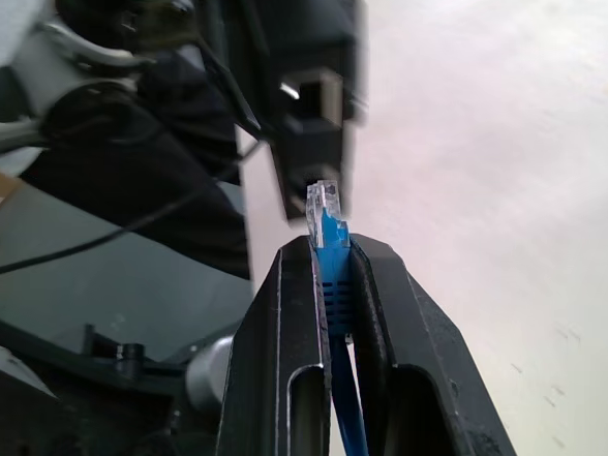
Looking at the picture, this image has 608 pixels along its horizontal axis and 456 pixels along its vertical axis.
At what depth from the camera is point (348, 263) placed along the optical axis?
0.281 feet

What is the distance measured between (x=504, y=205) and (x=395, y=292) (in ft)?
0.550

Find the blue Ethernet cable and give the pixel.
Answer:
(331, 246)

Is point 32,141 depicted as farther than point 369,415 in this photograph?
Yes

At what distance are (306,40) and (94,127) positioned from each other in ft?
0.701

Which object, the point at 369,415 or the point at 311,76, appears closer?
the point at 369,415

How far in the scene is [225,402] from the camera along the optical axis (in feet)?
0.202

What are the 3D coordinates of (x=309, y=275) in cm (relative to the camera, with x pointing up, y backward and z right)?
(-0.9, -7.5, 0.1)

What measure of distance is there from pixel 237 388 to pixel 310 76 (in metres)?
0.070

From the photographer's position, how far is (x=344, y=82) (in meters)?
0.097

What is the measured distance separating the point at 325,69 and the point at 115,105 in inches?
7.99

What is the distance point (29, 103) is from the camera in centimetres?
23.3

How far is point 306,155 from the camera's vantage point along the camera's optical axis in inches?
4.15

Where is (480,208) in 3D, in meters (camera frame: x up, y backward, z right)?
(0.010, -0.217, 0.093)

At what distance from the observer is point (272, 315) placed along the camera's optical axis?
6.6 centimetres

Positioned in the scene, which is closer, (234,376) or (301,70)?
(234,376)

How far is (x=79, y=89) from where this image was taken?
23.0 cm

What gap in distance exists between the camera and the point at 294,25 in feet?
0.295
